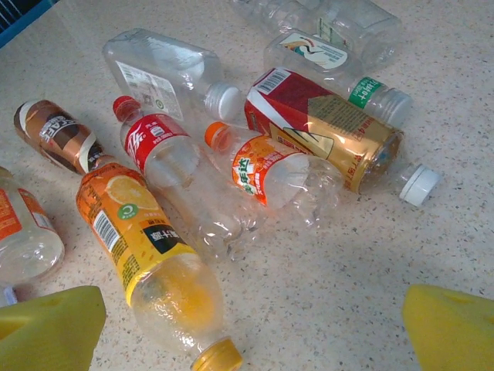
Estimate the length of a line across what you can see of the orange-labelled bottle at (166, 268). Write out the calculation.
Actual size ~ 5.7 cm
Edges: (124, 291), (196, 252)
Size in the image = sqrt((196 - 124)**2 + (291 - 252)**2) = 82 px
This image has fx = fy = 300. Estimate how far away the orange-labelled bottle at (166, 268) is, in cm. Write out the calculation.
Distance = focal length * actual size / size in the image = 300 * 5.7 / 82 = 20.9 cm
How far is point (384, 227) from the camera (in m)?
0.261
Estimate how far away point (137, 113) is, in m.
0.357
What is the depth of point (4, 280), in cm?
26.0
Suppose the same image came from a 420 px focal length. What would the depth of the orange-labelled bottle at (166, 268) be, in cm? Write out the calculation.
Distance = focal length * actual size / size in the image = 420 * 5.7 / 82 = 29.2 cm
